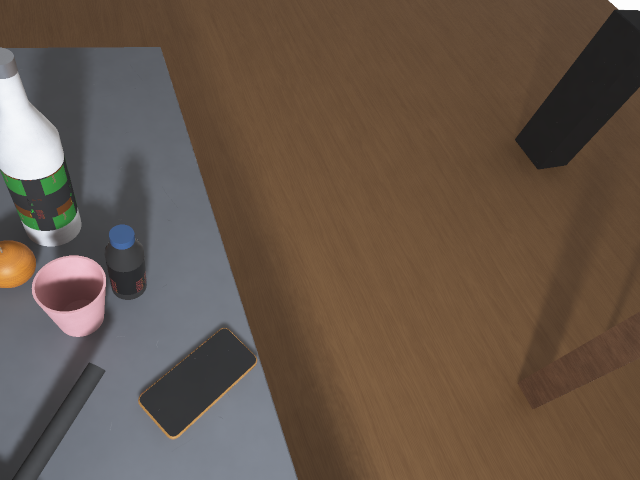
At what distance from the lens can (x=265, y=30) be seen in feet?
9.060

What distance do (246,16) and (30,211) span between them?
8.178 feet

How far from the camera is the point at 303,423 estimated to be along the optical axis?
1.551 meters

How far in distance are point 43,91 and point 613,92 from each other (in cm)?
235.6

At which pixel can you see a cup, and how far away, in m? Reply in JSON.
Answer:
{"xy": [72, 293], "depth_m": 0.661}

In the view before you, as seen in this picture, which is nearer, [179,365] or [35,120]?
[35,120]

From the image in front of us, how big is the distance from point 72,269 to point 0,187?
0.813 feet

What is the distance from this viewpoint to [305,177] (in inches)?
85.67

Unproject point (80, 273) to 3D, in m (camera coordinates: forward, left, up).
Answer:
(0.637, 0.318, -0.045)

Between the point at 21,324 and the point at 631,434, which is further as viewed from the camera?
the point at 631,434

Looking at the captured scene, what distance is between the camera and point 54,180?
623 mm

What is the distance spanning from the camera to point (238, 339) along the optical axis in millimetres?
697

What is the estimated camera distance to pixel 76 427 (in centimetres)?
59.0

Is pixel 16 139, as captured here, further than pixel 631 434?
No

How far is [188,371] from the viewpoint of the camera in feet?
2.143

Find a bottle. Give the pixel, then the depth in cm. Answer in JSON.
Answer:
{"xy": [125, 263], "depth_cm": 62.4}

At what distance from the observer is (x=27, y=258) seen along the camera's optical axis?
25.49 inches

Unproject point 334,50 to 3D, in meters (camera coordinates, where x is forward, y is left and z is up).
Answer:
(2.816, -0.085, 1.114)

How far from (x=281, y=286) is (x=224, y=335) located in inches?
44.40
